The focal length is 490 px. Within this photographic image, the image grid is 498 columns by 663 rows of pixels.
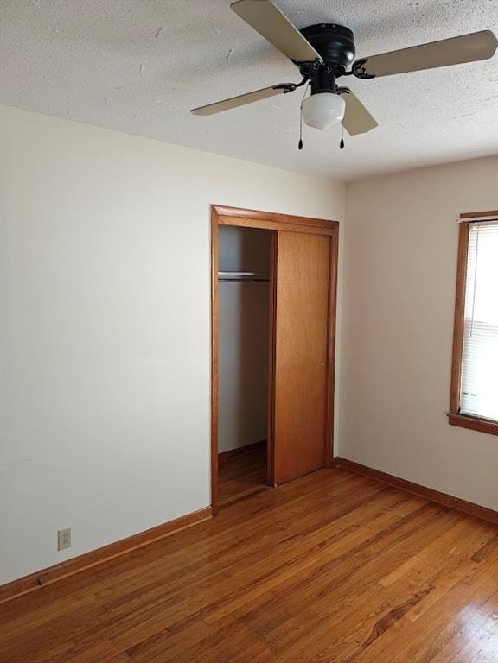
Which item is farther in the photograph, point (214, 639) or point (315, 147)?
point (315, 147)

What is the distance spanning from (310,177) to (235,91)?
188cm

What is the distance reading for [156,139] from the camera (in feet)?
9.62

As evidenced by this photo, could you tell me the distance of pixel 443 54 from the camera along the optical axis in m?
1.40

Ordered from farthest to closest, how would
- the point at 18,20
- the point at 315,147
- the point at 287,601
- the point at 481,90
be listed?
the point at 315,147 > the point at 287,601 > the point at 481,90 > the point at 18,20

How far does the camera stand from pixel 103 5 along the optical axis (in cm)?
148

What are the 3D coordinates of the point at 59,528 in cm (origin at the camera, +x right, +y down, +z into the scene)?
(-107, 111, 272)

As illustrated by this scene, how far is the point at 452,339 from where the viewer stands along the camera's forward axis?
3.55 metres

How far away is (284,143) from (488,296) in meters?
1.74

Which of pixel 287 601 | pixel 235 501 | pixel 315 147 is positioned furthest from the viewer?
pixel 235 501

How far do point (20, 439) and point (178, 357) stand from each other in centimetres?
106

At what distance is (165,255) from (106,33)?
1.52 meters

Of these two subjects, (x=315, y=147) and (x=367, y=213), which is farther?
(x=367, y=213)

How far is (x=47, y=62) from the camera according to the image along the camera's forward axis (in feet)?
6.09

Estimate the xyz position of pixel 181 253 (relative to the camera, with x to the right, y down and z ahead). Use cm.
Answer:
(-43, -51, 315)

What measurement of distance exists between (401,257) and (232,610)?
2.74 meters

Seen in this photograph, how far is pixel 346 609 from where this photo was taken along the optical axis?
2484 millimetres

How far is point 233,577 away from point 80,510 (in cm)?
95

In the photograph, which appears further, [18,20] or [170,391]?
[170,391]

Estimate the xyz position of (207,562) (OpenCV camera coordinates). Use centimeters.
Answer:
(-25, 138, 290)

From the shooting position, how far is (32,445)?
2.59 m

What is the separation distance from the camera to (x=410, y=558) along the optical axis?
9.71ft

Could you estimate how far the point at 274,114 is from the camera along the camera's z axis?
241cm
